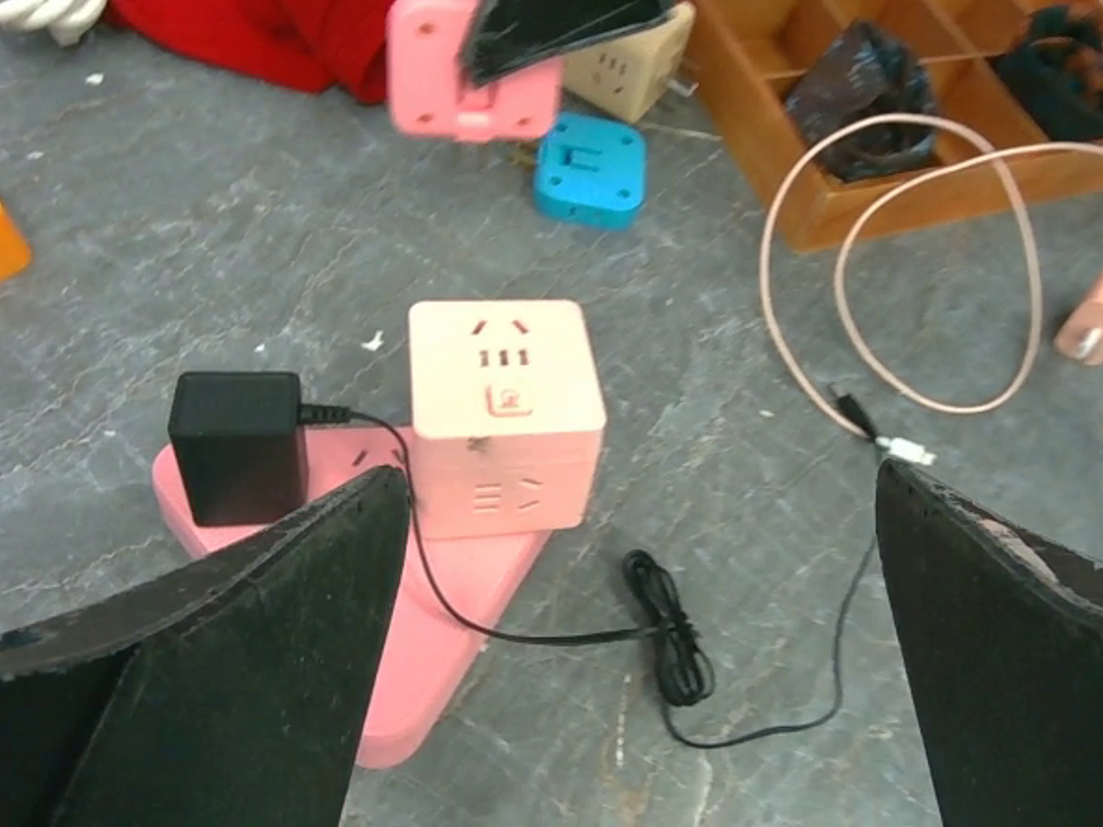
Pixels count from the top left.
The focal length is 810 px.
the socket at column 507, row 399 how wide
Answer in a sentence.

A grasp on the socket at column 507, row 399 requires a jaw opening of about 58 mm.

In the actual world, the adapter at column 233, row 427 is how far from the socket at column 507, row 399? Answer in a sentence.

The estimated distance from the socket at column 507, row 399 to the adapter at column 233, row 427 is 80 mm.

